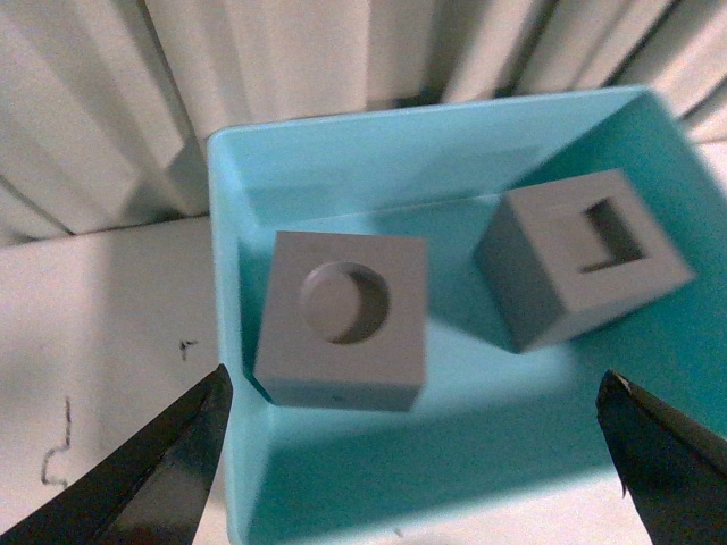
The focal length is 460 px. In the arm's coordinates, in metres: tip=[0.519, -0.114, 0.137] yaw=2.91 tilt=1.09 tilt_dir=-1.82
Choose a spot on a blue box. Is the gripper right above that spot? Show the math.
Blue box: at (281, 165)
Going straight down, the gripper lands at: (356, 495)
Offset right in the picture ≈ -0.060 m
Offset up in the picture ≈ 0.195 m
Picture right, in the arm's axes = (cos(yaw), sin(yaw)) = (cos(2.91), sin(2.91)) = (-0.973, 0.230)
Picture up, in the arm's axes = (-sin(yaw), cos(yaw)) = (-0.230, -0.973)
Move = offset right × picture right + offset up × picture up = -0.060 × (-0.973, 0.230) + 0.195 × (-0.230, -0.973) = (0.014, -0.204) m
Target = tip + move = (0.519, -0.114) + (0.014, -0.204) = (0.533, -0.318) m
Length of the move = √(0.014² + (-0.204)²) = 0.204 m
Lined up (within 0.02 m)? 0.204 ≥ 0.02, so no
